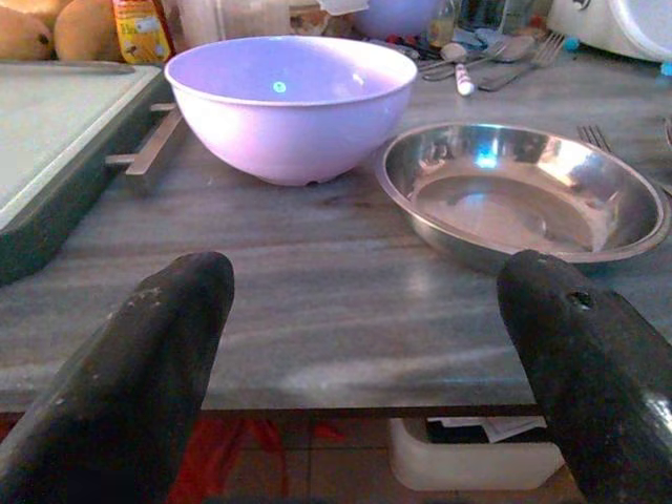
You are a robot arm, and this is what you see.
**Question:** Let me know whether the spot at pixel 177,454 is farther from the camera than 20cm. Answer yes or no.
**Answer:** No.

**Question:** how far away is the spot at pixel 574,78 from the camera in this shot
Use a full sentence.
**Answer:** The distance between the lens and the spot at pixel 574,78 is 47.0cm.

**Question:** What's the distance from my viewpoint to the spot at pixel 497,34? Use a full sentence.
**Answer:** The spot at pixel 497,34 appears at a camera distance of 57.3cm.

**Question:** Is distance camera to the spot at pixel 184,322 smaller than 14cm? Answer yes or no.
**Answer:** Yes.

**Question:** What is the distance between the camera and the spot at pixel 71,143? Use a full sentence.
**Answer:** The camera is separated from the spot at pixel 71,143 by 25.5cm.

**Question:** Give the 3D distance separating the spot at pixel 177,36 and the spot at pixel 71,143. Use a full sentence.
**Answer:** The vector from the spot at pixel 177,36 to the spot at pixel 71,143 has a length of 21.6cm.

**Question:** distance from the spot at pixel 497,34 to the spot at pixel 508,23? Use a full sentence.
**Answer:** As the crow flies, the spot at pixel 497,34 to the spot at pixel 508,23 is 7.3cm.

